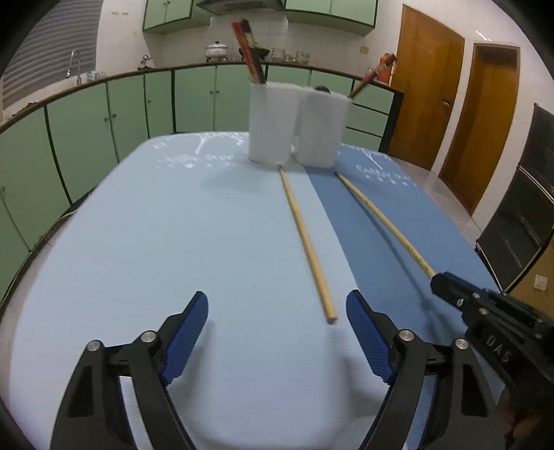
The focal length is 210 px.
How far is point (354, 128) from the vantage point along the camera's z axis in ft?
5.342

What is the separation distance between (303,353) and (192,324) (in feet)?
0.236

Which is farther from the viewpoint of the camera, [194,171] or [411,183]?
[411,183]

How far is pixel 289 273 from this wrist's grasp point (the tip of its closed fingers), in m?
0.039

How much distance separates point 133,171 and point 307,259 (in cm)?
29.3

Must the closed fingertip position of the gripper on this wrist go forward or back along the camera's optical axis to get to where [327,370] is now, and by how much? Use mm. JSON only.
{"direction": "back", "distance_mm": 18}

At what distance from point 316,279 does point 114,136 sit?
5.443ft

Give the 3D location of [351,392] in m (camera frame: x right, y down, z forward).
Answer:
(0.046, 0.099, 0.100)

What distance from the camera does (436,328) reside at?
134 millimetres

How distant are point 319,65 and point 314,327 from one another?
2.418 metres

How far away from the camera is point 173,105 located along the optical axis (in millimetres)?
1664

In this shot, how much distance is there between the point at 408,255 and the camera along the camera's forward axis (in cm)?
19.7

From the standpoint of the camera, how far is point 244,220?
0.209 m

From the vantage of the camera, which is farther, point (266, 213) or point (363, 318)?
point (266, 213)

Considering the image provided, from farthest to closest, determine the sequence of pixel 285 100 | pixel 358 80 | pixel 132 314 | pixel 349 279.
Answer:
pixel 358 80
pixel 285 100
pixel 349 279
pixel 132 314

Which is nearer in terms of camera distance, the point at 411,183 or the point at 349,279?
the point at 349,279

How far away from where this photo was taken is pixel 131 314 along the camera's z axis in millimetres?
120

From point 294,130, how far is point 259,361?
29.5cm

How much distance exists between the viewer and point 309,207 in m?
0.237

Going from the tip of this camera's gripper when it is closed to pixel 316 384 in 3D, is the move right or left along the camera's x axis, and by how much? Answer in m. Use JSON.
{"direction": "right", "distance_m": 0.024}

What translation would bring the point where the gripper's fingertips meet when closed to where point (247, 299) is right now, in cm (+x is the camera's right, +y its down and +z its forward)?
(-2.1, 1.1, 1.6)

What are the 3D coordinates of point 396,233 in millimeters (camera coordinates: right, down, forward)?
(132, -3, 209)

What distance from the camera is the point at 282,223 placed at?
0.696ft

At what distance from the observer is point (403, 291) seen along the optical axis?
6.38 inches

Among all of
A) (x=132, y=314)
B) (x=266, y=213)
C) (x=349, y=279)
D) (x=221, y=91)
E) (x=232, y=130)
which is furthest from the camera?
(x=232, y=130)

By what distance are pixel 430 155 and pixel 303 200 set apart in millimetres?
2836

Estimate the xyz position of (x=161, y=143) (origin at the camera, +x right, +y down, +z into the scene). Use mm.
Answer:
(-236, -187, 355)
